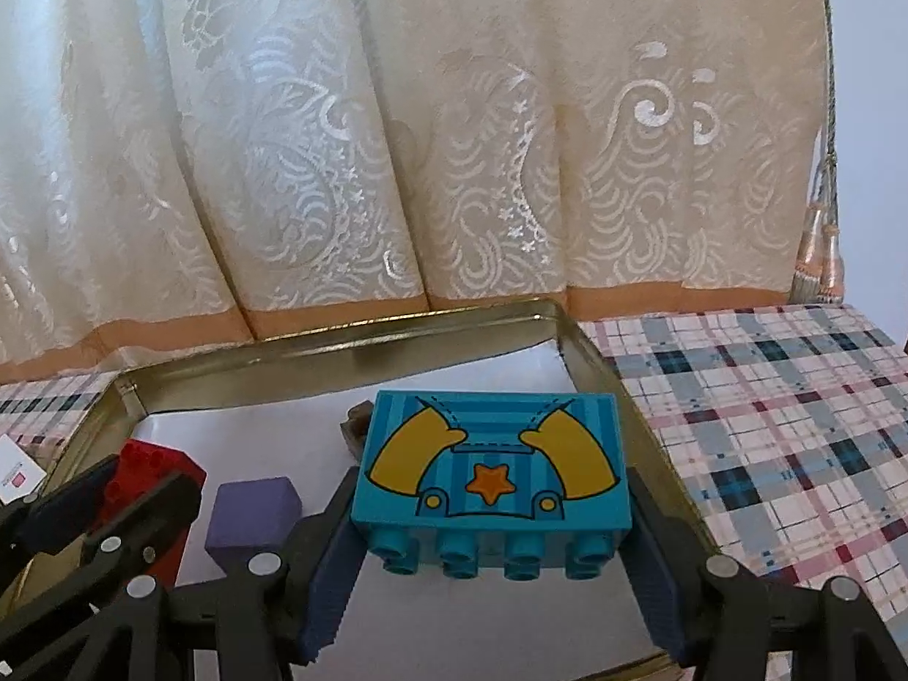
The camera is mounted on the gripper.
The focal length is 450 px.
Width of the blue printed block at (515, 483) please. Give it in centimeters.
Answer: 4.2 centimeters
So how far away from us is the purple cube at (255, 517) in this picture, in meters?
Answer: 0.164 meters
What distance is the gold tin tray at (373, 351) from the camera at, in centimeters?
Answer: 25.6 centimeters
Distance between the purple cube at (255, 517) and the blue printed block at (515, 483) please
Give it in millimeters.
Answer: 131 millimeters
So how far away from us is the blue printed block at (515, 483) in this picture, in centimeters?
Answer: 9.7 centimeters
